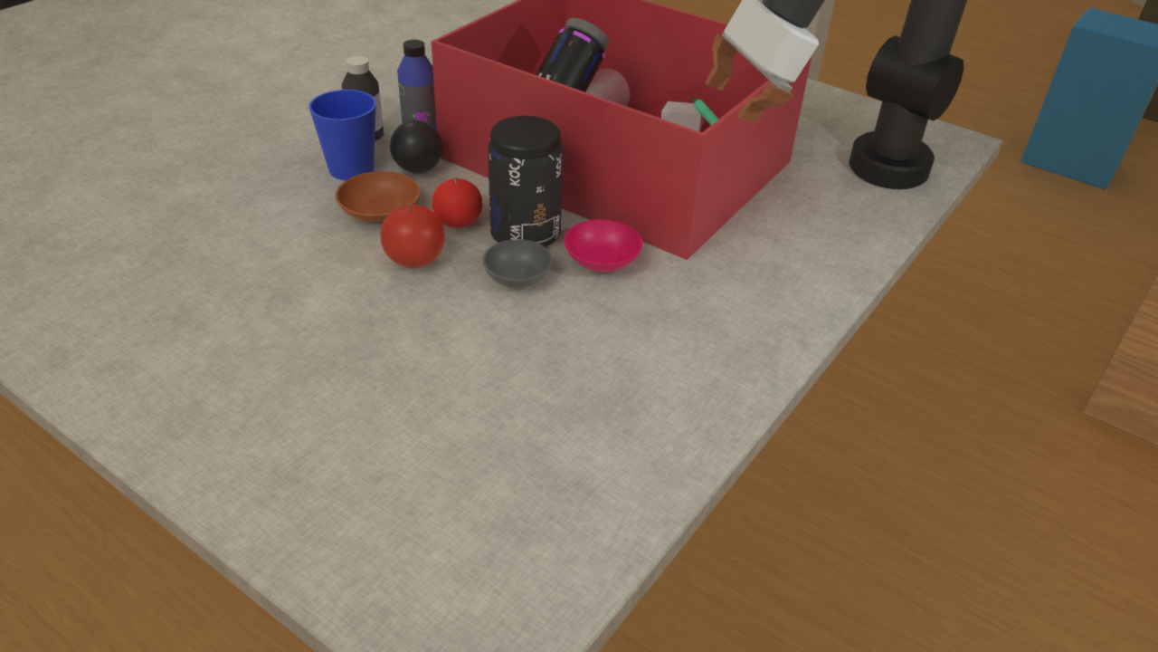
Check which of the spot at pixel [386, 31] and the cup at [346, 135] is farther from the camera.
spot at pixel [386, 31]
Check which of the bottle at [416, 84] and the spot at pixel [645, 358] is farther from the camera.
bottle at [416, 84]
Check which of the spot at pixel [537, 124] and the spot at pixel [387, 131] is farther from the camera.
spot at pixel [387, 131]
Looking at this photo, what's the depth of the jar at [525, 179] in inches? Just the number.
42.3
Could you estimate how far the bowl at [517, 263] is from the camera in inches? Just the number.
44.1
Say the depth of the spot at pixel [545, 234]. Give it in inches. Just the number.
44.6
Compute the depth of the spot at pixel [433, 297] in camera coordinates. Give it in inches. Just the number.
42.2
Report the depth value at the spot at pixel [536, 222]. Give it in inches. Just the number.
43.9
